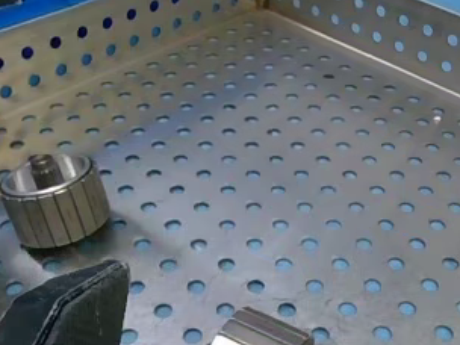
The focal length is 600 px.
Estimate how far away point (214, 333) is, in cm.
20.3
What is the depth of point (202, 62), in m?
0.334
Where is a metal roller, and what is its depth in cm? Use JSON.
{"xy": [55, 200], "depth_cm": 21.2}
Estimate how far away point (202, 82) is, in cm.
31.9
